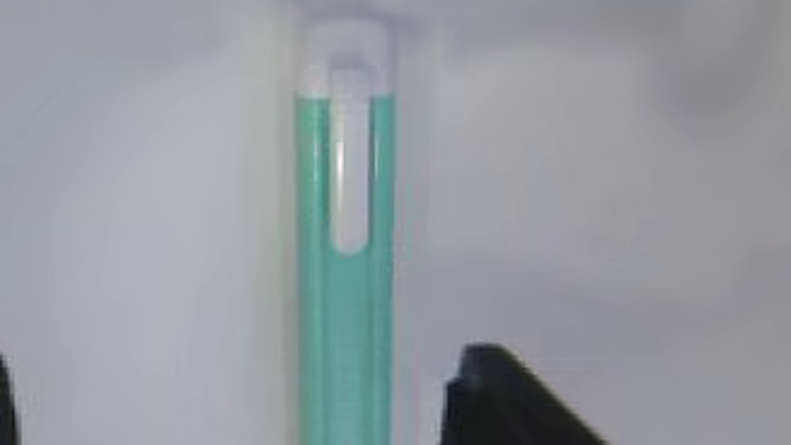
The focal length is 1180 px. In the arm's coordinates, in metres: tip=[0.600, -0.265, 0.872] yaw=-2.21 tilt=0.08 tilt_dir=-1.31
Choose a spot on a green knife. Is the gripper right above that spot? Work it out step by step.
Green knife: pixel (344, 373)
Going straight down, the gripper lands at: (194, 122)
Gap right in the picture: about 0.024 m
Gap up in the picture: about -0.039 m
Picture right, in the arm's axes = (cos(yaw), sin(yaw)) = (cos(-2.21), sin(-2.21)) = (-0.597, -0.803)
Picture up, in the arm's axes = (-sin(yaw), cos(yaw)) = (0.803, -0.597)
Move = gap right * picture right + gap up * picture up = 0.024 * (-0.597, -0.803) + (-0.039) * (0.803, -0.597) = (-0.046, 0.004) m
New position = tip + move = (0.600, -0.265) + (-0.046, 0.004) = (0.554, -0.261) m
Distance to move = sqrt((-0.046)^2 + 0.004^2) = 0.046 m
Lined up (within 0.02 m)? 0.046 >= 0.02, so no
